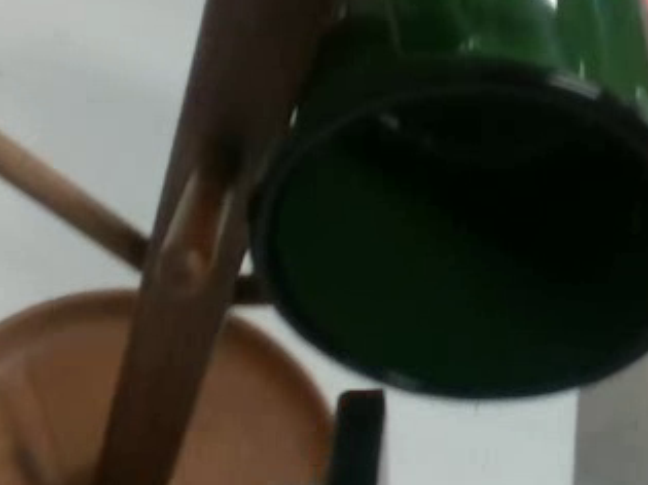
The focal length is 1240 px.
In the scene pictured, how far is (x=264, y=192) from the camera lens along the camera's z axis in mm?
242

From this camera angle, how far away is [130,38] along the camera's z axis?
1.984 ft

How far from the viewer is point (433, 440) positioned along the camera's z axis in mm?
503

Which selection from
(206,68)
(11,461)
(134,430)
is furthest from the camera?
(11,461)

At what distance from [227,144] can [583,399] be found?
3.683 ft

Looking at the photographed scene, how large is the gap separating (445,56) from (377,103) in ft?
0.050

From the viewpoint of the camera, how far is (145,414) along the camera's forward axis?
1.224ft

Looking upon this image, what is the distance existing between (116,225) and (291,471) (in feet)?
0.553

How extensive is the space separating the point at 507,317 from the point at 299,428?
19.9 centimetres

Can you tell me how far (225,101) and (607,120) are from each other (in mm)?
81

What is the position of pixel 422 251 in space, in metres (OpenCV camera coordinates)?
(0.024, 0.002, 0.302)

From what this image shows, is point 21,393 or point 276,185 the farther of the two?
point 21,393

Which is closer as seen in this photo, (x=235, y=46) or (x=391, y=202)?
(x=235, y=46)

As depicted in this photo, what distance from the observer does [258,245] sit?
9.88 inches

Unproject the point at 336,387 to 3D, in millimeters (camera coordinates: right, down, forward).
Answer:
(5, 59, 506)

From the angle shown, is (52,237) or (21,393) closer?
(21,393)

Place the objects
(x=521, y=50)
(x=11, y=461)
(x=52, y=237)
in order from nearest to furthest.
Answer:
1. (x=521, y=50)
2. (x=11, y=461)
3. (x=52, y=237)

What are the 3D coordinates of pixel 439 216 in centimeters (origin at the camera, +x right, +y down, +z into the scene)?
(2.9, -0.6, 30.9)

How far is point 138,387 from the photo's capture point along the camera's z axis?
362 mm

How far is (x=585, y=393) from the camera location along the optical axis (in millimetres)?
1340

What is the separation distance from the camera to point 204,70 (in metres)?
0.255

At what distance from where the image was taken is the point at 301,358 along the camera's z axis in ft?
1.678

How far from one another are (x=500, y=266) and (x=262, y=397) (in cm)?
19.7
